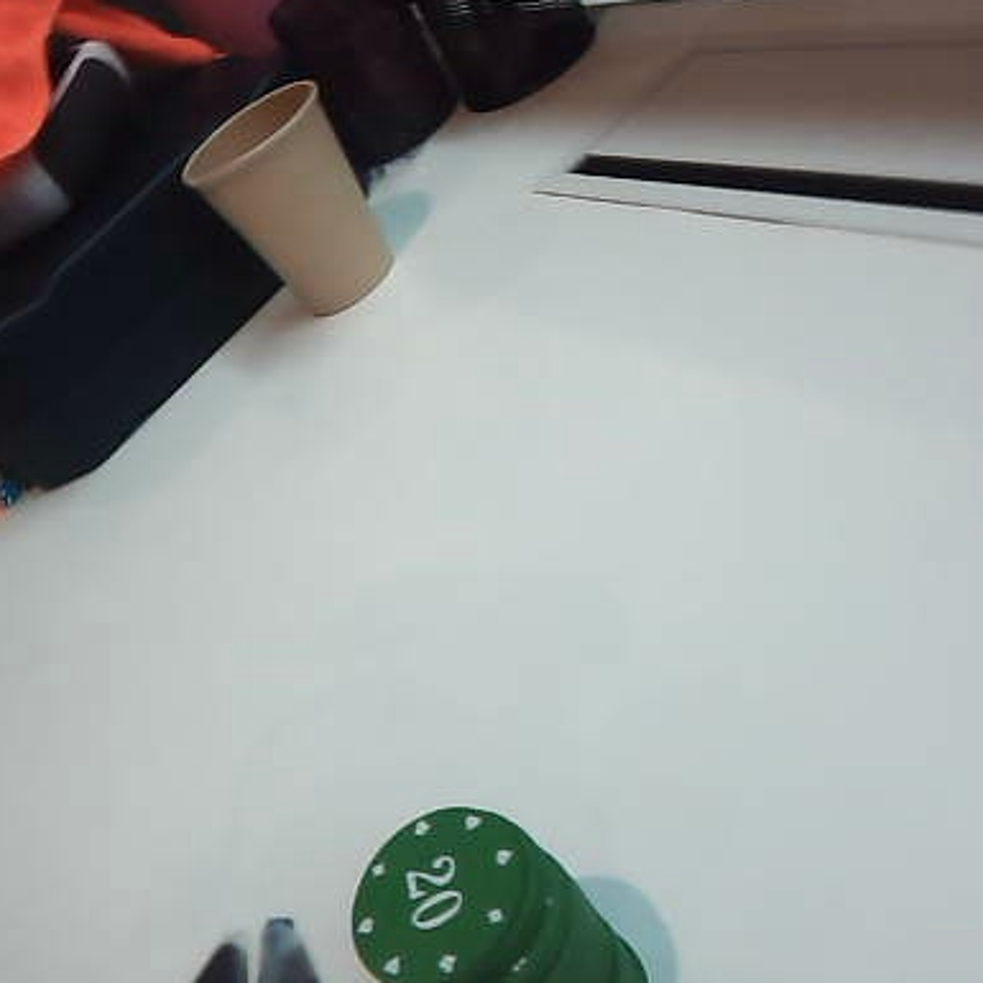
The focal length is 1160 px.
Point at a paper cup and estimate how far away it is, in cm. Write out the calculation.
Location: (297, 195)
Opposite edges: (232, 116), (387, 274)
Apparent size = sqrt((387 - 232)^2 + (274 - 116)^2) = 221 px
Real size: about 10.8 cm
Distance from the camera = focal length * real size / apparent size = 1160 * 10.8 / 221 = 56.7 cm
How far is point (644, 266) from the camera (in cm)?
45.3
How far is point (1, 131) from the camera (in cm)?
59.1
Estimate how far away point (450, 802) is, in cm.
31.6
